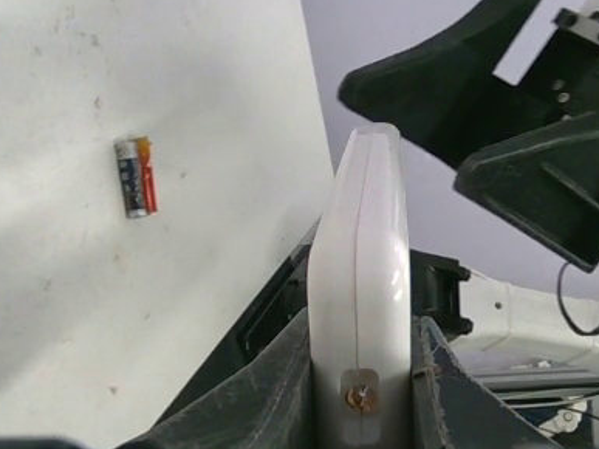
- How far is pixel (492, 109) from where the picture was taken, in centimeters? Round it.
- Roughly 32 centimeters.
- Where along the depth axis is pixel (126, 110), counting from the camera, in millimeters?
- Roughly 400 millimeters.
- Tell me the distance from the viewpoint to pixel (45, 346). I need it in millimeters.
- Roughly 319 millimeters.
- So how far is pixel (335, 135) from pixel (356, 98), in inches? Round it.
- Roughly 22 inches.
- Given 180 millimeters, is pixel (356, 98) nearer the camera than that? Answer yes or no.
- No.
